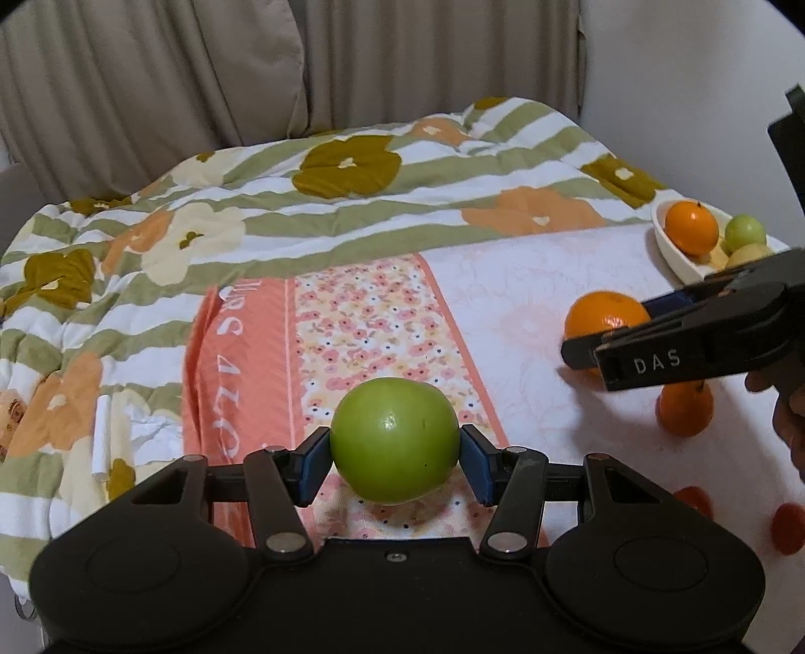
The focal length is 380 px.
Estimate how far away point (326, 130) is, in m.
1.066
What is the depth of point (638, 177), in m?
0.717
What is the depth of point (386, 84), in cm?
104.1
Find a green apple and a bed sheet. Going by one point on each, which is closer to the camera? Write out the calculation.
Green apple: pixel (395, 439), depth ~ 12.6 cm
Bed sheet: pixel (104, 284), depth ~ 65.3 cm
Depths: 12.6 < 65.3
Closer to the camera: green apple
